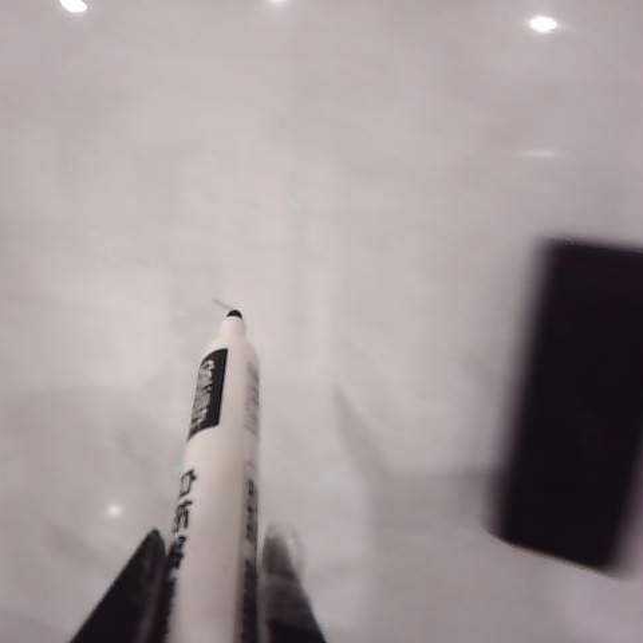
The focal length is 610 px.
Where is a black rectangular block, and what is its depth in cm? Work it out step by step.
Position in the image: (590, 415)
Endpoints: (552, 556), (618, 246)
Size in the image = √((618 − 552)² + (556 − 246)²) = 317 px
True size ≈ 12.6 cm
Distance = focal length × true size ÷ size in the image = 610 × 12.6 ÷ 317 = 24.2 cm
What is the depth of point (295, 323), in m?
0.297
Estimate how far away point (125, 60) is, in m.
0.303
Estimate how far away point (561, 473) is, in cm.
24.0
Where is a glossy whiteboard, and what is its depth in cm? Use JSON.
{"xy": [94, 201], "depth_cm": 32.7}
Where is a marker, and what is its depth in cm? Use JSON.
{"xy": [215, 442], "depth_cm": 11.6}
